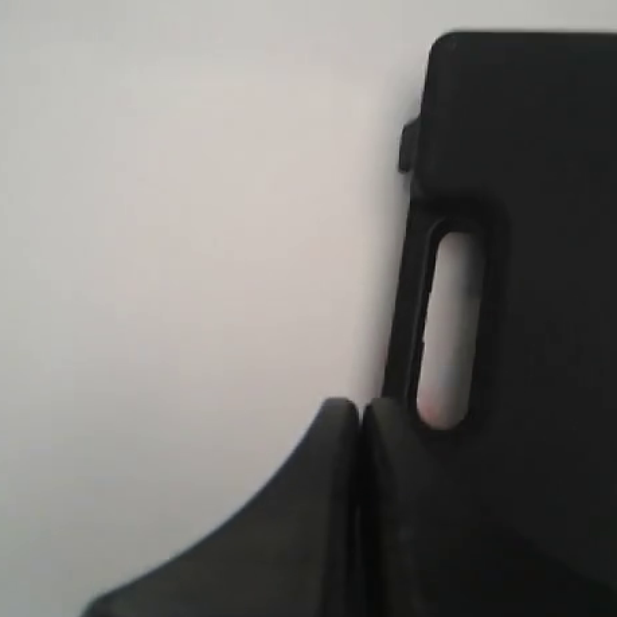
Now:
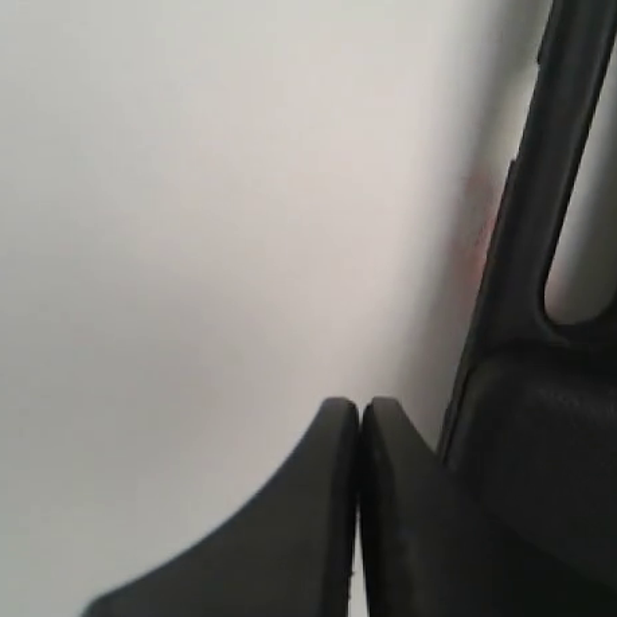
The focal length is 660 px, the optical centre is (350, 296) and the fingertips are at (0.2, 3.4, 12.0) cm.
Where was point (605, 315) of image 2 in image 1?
[459, 420]
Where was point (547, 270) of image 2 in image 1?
[415, 385]
